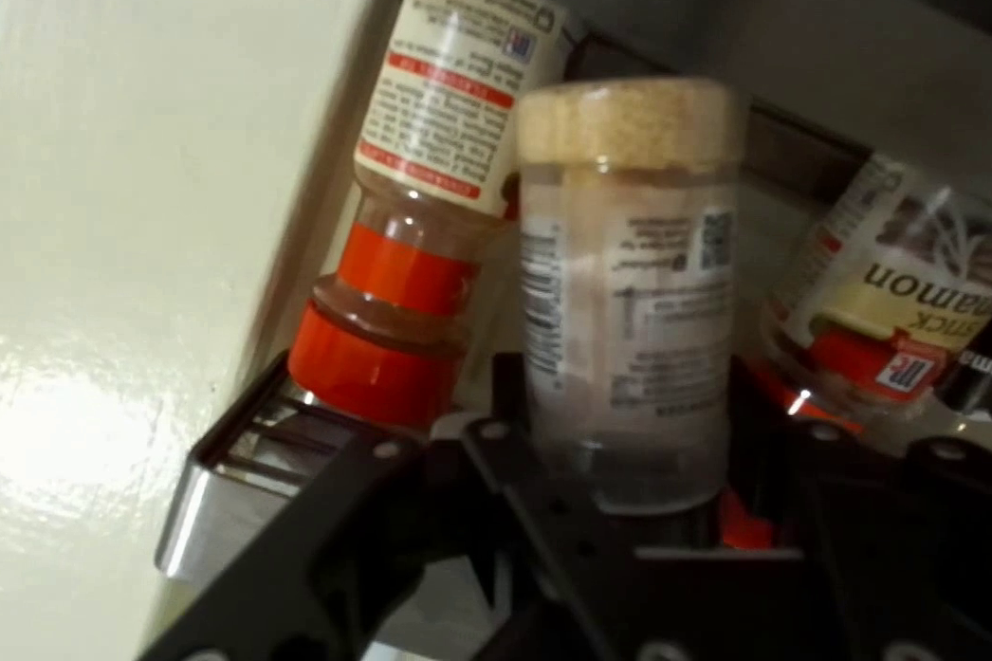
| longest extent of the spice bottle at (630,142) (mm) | 78 |
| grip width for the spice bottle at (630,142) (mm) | 39 |
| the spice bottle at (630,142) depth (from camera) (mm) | 116 |
